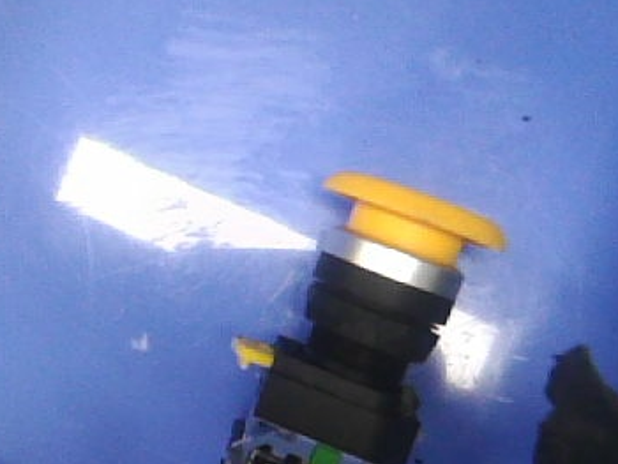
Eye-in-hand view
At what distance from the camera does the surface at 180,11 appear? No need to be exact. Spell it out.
twenty centimetres

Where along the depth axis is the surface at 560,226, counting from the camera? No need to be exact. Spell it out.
twenty centimetres

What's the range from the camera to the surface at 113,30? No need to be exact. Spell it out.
twenty centimetres

